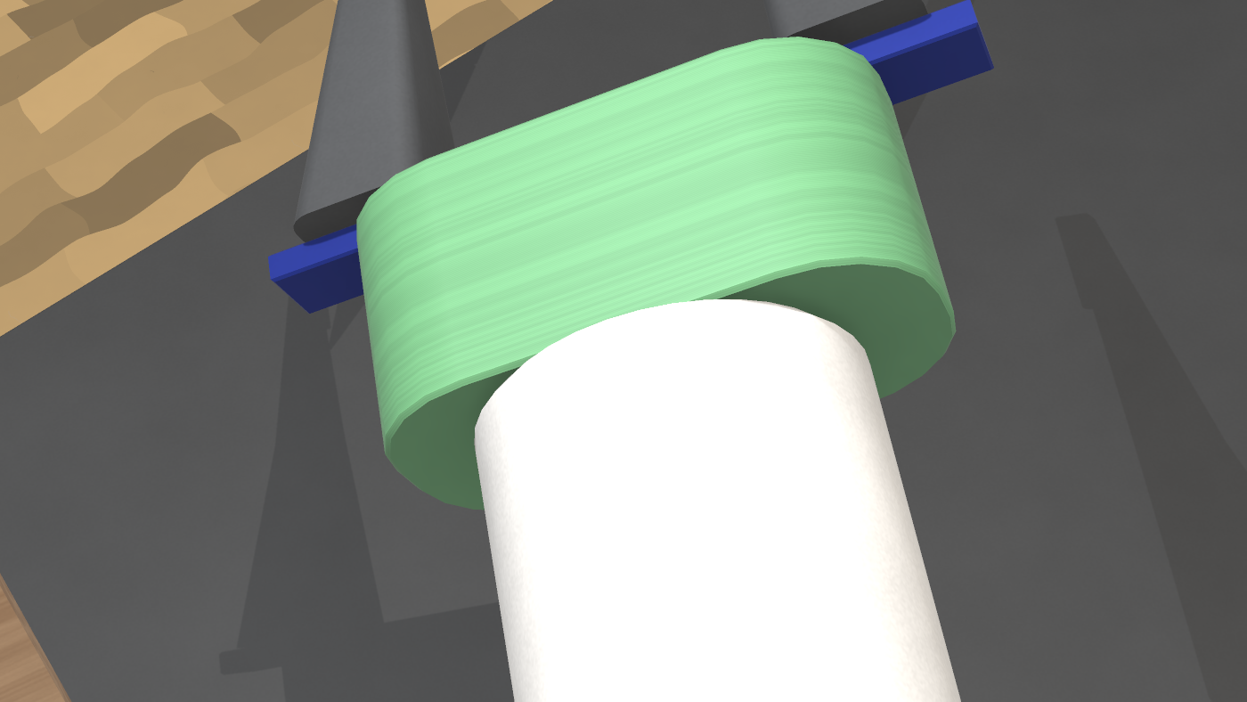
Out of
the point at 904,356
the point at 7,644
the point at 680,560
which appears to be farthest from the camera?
the point at 7,644

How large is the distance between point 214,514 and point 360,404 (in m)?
0.053

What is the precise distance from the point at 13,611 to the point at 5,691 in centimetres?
3.0

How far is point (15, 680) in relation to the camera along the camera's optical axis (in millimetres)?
454

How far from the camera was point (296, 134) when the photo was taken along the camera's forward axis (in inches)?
68.39

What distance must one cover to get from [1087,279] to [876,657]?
0.351 meters

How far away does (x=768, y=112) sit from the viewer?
0.329 metres

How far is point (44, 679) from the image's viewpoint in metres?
0.459

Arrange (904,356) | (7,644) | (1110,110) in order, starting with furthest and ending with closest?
(1110,110) → (7,644) → (904,356)

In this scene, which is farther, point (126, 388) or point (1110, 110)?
point (1110, 110)

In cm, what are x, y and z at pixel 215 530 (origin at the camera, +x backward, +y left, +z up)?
(-57.6, 11.5, -5.0)

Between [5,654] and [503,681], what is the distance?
14.6 cm

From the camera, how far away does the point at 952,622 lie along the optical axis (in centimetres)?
55.3

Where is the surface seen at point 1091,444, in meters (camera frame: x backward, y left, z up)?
(-0.584, -0.134, -0.027)

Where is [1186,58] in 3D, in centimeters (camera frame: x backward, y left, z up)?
(-67.0, -18.4, 9.6)

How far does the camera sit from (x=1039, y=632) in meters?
0.550

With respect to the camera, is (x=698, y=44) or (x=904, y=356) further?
(x=698, y=44)

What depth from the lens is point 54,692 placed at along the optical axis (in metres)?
0.465

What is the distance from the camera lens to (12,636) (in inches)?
17.35

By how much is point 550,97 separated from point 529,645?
383 mm

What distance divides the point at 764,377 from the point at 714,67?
0.057 metres

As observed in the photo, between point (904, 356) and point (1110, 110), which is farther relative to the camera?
point (1110, 110)

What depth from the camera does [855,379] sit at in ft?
1.058
